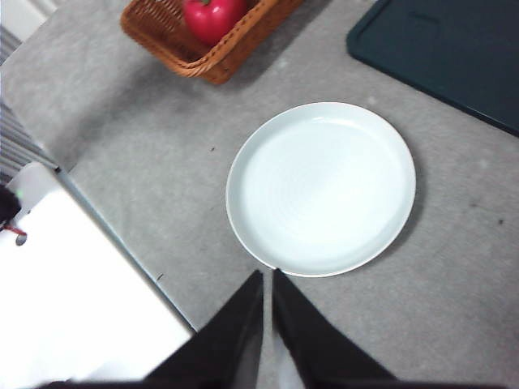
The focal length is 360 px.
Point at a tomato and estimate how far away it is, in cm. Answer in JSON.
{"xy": [209, 19], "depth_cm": 45.8}
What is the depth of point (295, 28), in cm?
46.7
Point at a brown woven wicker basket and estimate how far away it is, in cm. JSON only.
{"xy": [154, 22], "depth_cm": 51.8}
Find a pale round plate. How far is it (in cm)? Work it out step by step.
Location: (319, 196)
Edges: (226, 189), (414, 189)
Size in the image = 414 − 226 = 188 px
Physical size ≈ 18.5 cm
Distance = focal length × physical size / size in the image = 360 × 18.5 / 188 = 35.4 cm
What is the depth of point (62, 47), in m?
0.63
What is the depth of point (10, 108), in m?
0.61
